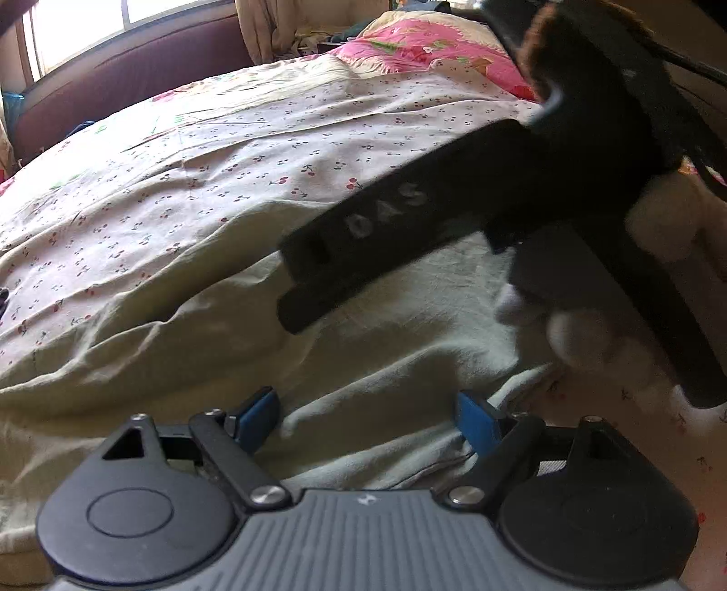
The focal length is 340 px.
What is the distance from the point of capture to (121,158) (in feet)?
1.253

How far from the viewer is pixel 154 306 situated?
6.22 inches

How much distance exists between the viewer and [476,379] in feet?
0.460

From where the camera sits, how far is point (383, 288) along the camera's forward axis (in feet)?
0.547

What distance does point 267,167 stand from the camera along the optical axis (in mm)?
298

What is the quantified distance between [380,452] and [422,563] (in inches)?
3.53

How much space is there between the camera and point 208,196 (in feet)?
0.900

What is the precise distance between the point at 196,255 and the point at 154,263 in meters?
0.074

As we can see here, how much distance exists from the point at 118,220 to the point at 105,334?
19.9 centimetres

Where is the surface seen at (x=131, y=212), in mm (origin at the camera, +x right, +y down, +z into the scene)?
(-236, -101, 272)

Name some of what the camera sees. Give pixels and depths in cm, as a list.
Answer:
- dark red headboard [136,73]: 119.4 cm
- cherry-print bedsheet [255,150]: 33.1 cm
- pink floral pillow [435,49]: 58.1 cm

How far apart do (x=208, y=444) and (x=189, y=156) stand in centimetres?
38.1

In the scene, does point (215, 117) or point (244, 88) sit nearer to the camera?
point (215, 117)

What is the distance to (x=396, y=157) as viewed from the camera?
306 millimetres

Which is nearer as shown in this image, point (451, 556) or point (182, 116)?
point (451, 556)

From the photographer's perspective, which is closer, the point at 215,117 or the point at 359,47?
the point at 215,117

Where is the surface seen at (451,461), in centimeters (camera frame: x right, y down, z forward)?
(3.4, 5.8, 12.0)

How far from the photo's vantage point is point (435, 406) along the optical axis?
0.137m
